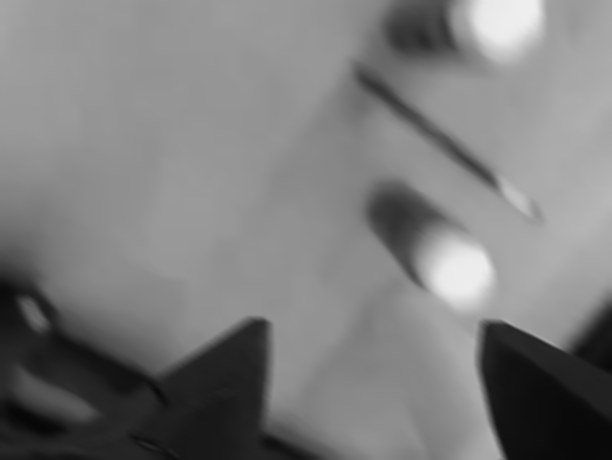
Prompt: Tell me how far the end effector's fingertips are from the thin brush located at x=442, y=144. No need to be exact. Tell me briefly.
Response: 21 centimetres.

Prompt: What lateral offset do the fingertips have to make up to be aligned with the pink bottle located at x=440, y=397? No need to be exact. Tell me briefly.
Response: 4 centimetres to the right, roughly.

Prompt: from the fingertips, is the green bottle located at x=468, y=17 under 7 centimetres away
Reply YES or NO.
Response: NO

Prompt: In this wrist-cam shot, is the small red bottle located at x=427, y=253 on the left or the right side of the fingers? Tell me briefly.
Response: Right, judging by the image.

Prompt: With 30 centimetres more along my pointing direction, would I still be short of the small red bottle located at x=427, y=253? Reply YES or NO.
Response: NO

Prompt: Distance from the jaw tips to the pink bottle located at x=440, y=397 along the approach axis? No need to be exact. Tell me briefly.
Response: Still 10 centimetres.

